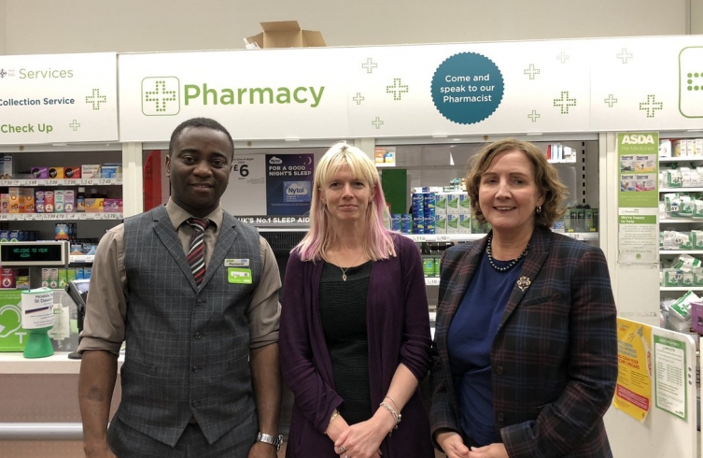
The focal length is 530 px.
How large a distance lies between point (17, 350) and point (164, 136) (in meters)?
2.12

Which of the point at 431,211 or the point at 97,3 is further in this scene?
the point at 97,3

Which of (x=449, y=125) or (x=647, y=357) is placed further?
(x=449, y=125)

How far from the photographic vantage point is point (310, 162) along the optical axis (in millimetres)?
4294

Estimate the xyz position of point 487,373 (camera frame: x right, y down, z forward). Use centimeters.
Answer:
(35, 37, 137)

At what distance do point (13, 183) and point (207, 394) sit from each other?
3.70 m

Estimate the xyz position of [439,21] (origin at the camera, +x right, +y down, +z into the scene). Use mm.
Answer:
(995, -2347, 6081)

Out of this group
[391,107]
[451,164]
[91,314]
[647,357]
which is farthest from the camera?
[451,164]

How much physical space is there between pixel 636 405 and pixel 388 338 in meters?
1.19

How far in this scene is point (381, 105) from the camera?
12.4ft

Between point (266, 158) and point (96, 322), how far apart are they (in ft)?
9.74

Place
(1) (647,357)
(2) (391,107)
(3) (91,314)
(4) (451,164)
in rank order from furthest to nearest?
(4) (451,164)
(2) (391,107)
(1) (647,357)
(3) (91,314)

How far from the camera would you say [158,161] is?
14.2 feet

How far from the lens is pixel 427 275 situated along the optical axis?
3970 mm

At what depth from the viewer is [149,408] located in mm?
1410

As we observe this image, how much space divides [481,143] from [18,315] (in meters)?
3.14

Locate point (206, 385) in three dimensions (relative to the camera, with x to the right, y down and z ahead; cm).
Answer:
(-39, 42, 142)

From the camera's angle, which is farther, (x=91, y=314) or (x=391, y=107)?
(x=391, y=107)

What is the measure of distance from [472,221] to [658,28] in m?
3.89

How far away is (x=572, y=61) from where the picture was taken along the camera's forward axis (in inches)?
146

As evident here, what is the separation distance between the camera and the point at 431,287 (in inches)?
168

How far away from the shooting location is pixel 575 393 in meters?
1.28

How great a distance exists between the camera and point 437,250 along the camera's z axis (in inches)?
169
